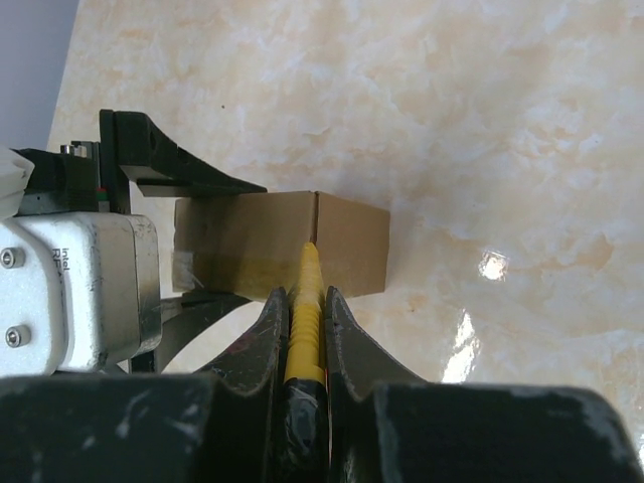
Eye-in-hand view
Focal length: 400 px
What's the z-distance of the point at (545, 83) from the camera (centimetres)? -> 24.5
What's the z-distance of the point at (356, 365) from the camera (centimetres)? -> 8.0
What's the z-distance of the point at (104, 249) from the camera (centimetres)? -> 10.2
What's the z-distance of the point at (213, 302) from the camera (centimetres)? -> 21.6
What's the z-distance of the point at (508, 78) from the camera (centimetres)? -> 25.6
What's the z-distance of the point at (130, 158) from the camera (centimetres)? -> 15.9
